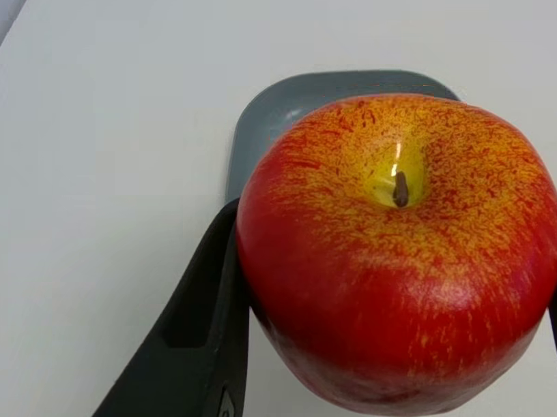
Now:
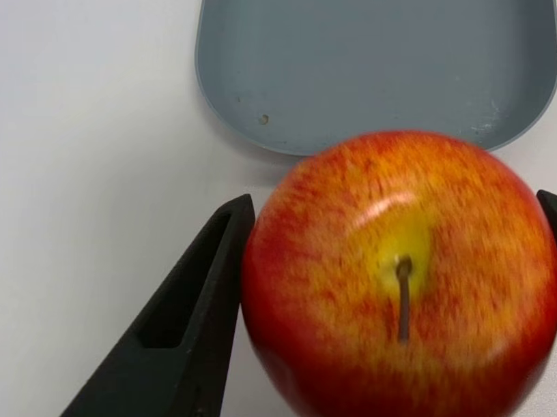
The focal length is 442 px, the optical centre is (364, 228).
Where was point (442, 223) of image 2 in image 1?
moved
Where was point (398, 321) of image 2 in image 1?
moved
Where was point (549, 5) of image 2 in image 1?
hidden
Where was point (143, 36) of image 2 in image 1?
[181, 183]
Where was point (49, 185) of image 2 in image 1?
[118, 299]
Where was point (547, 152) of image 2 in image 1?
hidden
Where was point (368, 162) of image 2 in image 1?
moved
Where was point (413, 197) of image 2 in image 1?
moved
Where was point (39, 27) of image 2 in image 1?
[106, 183]
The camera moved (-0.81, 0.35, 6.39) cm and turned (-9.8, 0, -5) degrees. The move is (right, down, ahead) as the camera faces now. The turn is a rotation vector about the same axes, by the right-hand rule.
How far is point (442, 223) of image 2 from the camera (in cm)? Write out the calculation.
Same point in image 1: it moved, so can't triangulate
Estimated depth ≈ 8.5 cm
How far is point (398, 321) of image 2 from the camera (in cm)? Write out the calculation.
Same point in image 1: it moved, so can't triangulate
Estimated depth ≈ 7.9 cm
